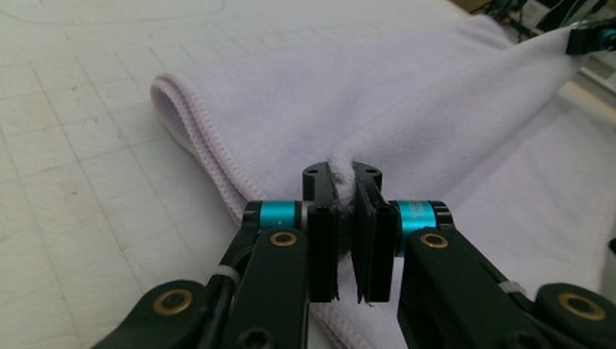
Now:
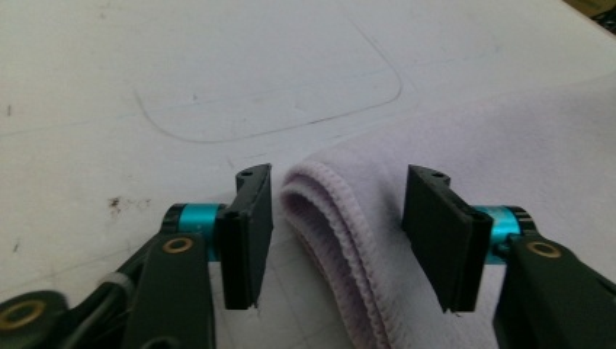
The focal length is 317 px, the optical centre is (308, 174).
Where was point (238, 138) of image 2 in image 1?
[76, 25]
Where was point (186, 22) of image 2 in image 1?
out of view
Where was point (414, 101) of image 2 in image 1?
[233, 14]
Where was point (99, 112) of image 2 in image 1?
out of view
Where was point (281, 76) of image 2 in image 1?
out of view
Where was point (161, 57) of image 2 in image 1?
out of view
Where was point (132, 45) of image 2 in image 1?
out of view
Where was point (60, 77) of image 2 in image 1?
out of view
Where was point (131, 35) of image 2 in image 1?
out of view
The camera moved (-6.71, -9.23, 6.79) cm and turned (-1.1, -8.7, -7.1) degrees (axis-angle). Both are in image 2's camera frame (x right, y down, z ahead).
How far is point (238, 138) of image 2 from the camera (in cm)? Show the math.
Same point in image 1: (76, 25)
Lens distortion: small
Corrected for the turn = (76, 25) rotated by (1.1, 8.7, 7.1) degrees = (159, 8)
Disparity in y = 8 - 138 = -130 px
Pixels from centre = 8 - 174 = -166 px
Depth = (focal length * move down - pixels from centre * move ahead) / disparity = (317 * (-9.23) - (-166) * 6.79) / (-130) = (-2925.91 - (-1127.14)) / (-130) = -1798.77 / (-130) = 13.8 cm
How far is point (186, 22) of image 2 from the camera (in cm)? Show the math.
Same point in image 1: out of view, so can't triangulate
Estimated depth ~ 17.3 cm
